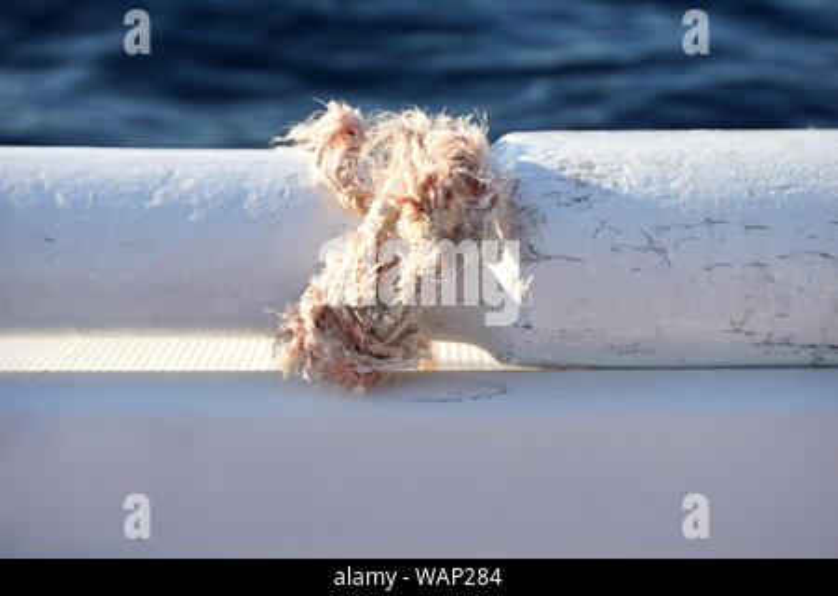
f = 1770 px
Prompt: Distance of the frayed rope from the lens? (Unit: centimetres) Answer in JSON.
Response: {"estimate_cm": 55.7}

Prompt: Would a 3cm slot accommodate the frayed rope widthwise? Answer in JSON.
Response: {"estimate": false}

